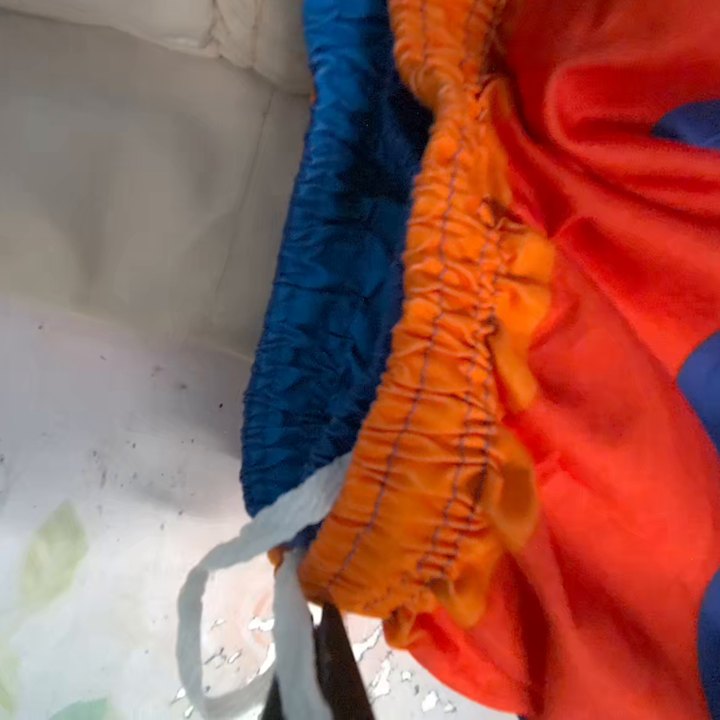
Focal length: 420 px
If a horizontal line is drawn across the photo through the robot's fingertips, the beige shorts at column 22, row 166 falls above it.
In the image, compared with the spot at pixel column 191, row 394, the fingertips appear lower.
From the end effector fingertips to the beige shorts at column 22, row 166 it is 5 inches.
